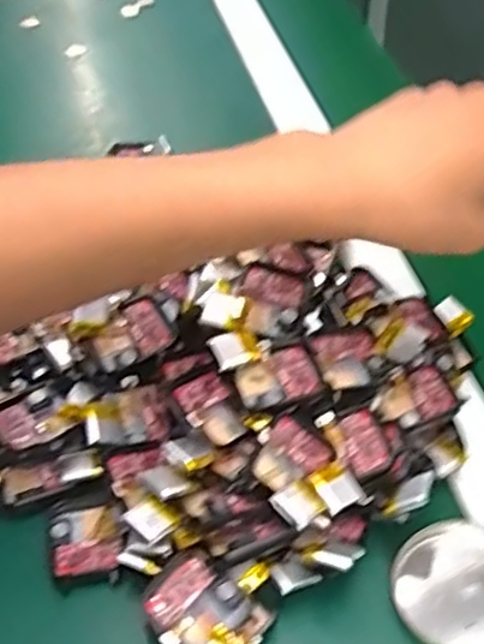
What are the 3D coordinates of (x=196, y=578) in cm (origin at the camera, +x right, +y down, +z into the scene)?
(-2.0, 11.3, 33.5)

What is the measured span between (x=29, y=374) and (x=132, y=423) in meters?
0.081

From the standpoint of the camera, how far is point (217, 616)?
33.2 centimetres

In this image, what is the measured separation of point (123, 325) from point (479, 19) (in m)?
1.119

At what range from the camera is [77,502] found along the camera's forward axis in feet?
1.268

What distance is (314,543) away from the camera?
0.336 metres

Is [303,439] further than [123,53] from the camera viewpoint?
No

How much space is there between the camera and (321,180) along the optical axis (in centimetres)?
31.9

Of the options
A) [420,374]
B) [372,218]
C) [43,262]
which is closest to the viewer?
[43,262]

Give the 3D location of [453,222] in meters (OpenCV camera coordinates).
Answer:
(0.094, -0.044, 0.345)

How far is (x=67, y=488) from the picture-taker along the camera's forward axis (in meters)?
0.385

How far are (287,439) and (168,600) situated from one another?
0.089 metres

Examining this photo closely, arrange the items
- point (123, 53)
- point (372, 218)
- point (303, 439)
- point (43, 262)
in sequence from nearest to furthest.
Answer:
point (43, 262) < point (372, 218) < point (303, 439) < point (123, 53)

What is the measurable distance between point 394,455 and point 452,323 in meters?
0.122

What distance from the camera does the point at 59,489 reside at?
0.384 meters

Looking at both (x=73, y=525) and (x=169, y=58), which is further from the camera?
(x=169, y=58)

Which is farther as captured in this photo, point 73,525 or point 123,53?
point 123,53

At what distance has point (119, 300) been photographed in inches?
16.11

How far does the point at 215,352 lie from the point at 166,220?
9.5 cm

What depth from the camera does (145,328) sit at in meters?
0.405

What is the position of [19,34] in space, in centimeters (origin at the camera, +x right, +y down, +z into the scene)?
(-20.3, -26.3, 76.6)

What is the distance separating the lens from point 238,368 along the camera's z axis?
1.252 ft
